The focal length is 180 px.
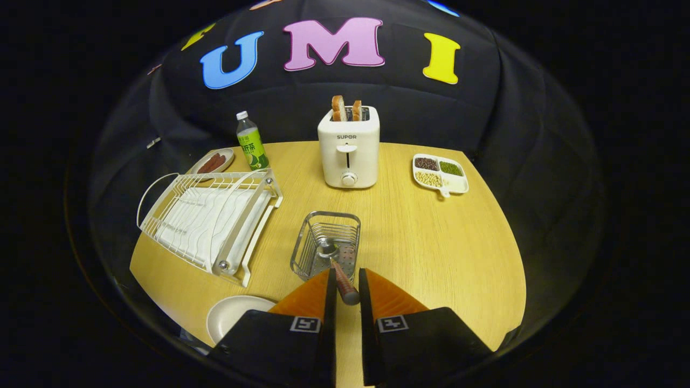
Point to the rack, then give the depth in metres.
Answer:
[208,221], 0.344 metres

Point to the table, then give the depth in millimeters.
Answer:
[430, 243], 307 millimeters

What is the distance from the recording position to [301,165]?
504mm

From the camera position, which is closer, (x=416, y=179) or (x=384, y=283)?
(x=384, y=283)

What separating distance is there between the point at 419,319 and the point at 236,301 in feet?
0.986

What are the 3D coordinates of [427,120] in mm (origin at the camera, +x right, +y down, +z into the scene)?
(325, -387, 616)

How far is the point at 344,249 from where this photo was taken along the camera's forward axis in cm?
29.3

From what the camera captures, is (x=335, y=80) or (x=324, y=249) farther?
(x=335, y=80)

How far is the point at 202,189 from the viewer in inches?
17.01

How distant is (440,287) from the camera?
0.241m

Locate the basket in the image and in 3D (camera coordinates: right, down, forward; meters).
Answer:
(325,243), at (-0.041, 0.084, 0.297)

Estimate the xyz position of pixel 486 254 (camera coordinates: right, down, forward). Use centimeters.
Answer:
(28.7, 12.9, 27.1)

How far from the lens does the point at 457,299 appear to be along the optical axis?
217 millimetres

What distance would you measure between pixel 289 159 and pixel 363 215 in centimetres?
33.6

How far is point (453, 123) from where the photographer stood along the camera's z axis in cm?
61.2

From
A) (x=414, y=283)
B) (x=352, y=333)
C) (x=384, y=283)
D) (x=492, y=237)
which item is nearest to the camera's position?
(x=384, y=283)

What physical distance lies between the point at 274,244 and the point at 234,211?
0.157m

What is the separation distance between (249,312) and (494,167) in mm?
1007

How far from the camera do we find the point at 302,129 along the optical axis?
65.7 cm

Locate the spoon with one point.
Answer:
(336, 263)

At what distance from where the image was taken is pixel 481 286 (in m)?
0.225
